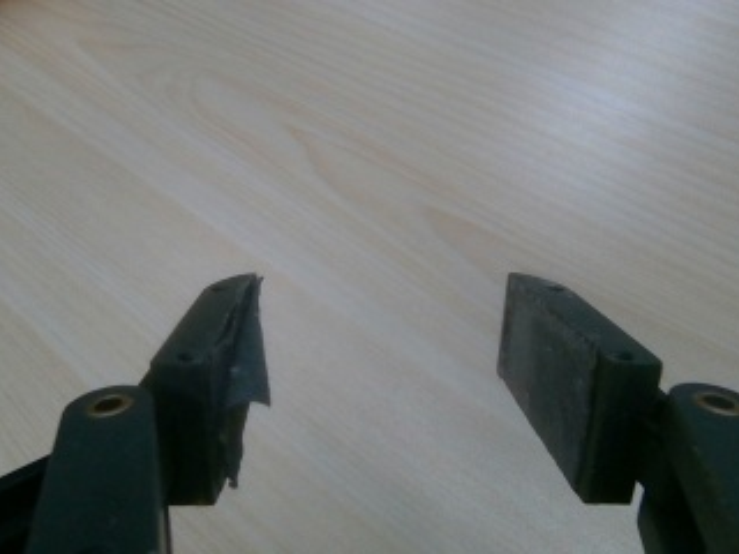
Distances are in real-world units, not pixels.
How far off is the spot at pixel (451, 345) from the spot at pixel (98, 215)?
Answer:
about 16.7 centimetres
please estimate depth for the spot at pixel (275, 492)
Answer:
about 16.4 centimetres
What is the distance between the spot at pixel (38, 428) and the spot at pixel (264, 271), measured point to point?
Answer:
about 10.1 centimetres
